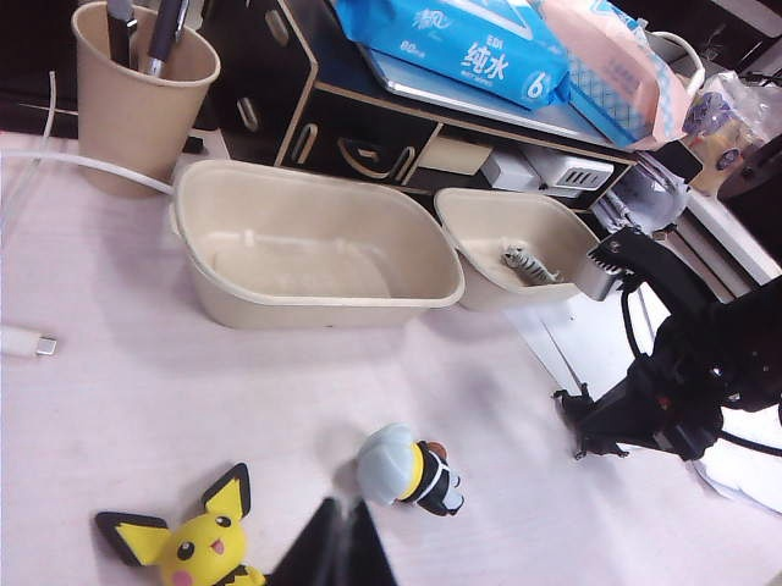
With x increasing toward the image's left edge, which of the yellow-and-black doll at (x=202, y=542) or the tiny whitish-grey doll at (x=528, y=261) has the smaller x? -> The tiny whitish-grey doll
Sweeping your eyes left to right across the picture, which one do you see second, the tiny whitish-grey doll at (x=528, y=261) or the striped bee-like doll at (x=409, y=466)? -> The tiny whitish-grey doll
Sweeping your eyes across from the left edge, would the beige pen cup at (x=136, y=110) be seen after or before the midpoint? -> Before
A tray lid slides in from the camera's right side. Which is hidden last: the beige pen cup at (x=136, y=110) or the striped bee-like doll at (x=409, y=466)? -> The beige pen cup
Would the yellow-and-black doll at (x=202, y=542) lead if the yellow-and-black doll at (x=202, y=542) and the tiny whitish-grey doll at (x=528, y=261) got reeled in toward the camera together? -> Yes
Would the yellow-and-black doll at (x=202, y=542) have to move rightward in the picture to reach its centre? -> Yes
